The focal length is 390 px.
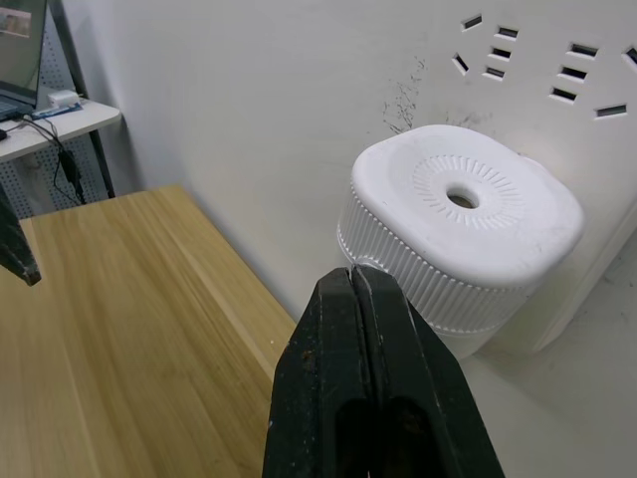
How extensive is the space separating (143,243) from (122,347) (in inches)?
6.08

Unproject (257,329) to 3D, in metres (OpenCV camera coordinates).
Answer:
(-0.062, 0.086, 0.383)

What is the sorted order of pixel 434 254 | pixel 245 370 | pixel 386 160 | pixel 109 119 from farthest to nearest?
pixel 109 119
pixel 245 370
pixel 386 160
pixel 434 254

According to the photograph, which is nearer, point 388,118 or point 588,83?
point 588,83

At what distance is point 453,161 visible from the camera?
0.112 m

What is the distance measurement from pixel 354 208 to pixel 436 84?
0.233 feet

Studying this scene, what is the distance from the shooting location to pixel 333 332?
2.66 inches

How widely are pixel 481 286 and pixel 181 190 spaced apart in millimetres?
550

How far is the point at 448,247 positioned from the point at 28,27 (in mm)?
1141

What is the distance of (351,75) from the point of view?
0.211 metres

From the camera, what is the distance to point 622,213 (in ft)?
0.340

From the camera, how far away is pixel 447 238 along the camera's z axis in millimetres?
89

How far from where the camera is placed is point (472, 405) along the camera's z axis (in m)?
0.061

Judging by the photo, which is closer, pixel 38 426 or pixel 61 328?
pixel 38 426

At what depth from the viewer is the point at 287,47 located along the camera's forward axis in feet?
0.830

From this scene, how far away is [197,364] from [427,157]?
300mm

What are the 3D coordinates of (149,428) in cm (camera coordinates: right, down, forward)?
(-13.0, 14.2, 29.3)

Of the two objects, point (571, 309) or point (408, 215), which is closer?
point (408, 215)

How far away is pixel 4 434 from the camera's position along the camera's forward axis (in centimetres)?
28.3

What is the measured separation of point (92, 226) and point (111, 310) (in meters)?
0.157

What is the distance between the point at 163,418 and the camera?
30.0 centimetres

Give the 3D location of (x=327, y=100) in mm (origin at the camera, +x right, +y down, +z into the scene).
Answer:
(4, -86, 235)

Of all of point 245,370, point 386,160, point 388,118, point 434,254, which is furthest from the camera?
point 245,370
